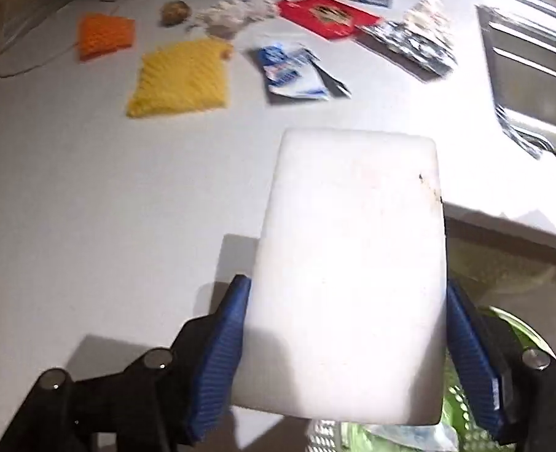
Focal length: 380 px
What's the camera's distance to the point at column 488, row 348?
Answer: 7.3 centimeters
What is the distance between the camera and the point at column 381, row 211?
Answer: 11.9 centimeters
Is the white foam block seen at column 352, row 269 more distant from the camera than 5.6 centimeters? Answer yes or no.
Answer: yes
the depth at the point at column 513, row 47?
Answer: 53.6 centimeters
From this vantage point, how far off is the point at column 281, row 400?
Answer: 10.0 centimeters
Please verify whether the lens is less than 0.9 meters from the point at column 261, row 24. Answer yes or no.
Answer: yes
